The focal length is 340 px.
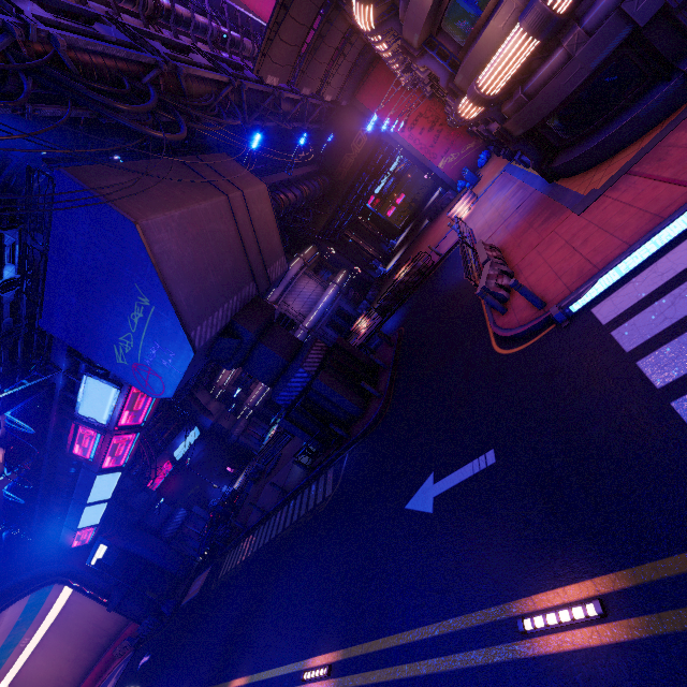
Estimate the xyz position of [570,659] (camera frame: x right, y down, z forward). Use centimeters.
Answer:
(271, 377, 409)

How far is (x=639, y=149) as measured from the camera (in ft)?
31.1

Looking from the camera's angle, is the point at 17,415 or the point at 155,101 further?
the point at 17,415

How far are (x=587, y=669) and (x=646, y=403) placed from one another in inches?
141

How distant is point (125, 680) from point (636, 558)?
37.5 metres

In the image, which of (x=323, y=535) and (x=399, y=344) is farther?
(x=399, y=344)

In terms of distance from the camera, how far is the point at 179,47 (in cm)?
1569

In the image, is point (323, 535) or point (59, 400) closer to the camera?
point (323, 535)

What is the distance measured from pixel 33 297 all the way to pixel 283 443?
44268mm

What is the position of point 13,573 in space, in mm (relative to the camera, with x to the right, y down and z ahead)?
(-25270, 17627, 26297)

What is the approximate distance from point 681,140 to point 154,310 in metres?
16.0

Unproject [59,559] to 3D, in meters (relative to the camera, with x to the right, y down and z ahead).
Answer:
(-23.29, 17.74, 28.17)

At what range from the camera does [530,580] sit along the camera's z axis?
505 cm

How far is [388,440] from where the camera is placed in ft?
40.2

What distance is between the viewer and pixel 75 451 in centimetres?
1892

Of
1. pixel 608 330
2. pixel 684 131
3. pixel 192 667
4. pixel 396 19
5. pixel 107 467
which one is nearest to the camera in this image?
pixel 608 330

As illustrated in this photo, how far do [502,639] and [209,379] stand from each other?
4436cm

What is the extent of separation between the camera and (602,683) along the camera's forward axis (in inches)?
147

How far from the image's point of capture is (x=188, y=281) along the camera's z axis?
13.1 m

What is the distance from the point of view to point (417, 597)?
6.70 meters

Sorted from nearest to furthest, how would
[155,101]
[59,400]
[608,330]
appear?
[608,330], [155,101], [59,400]

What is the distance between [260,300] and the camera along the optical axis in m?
17.7

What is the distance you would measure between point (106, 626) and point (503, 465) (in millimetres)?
47716
